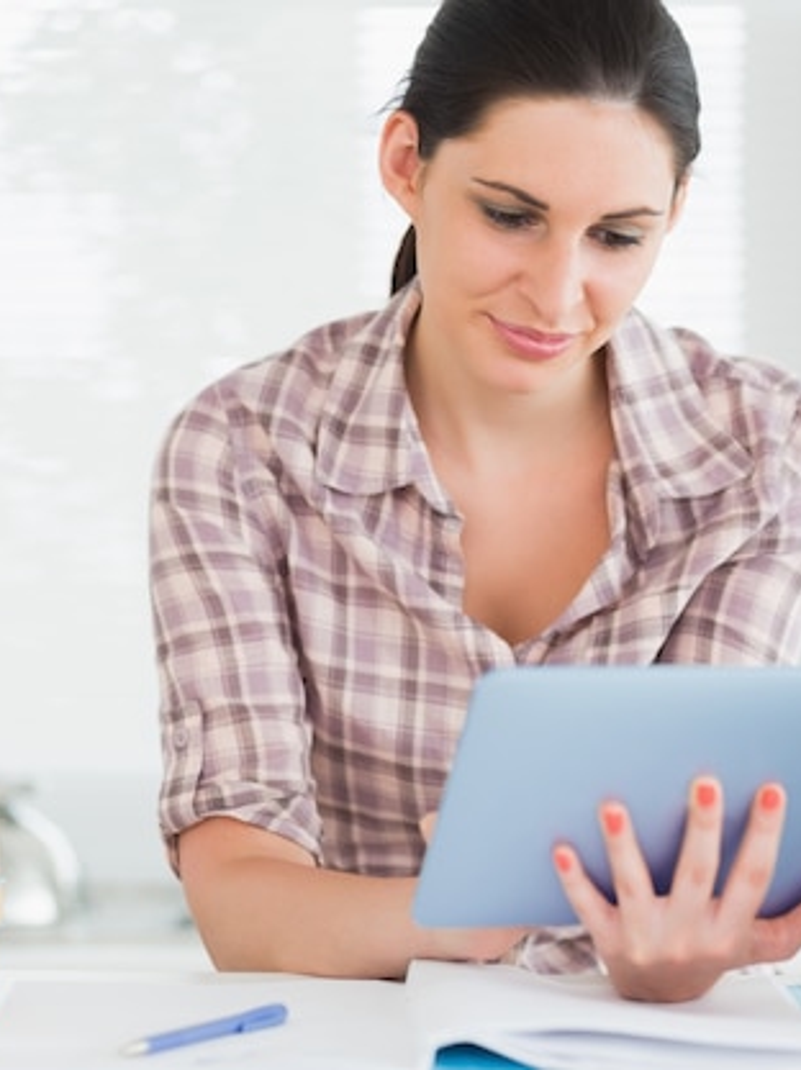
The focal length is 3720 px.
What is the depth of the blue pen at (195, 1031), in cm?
174.8
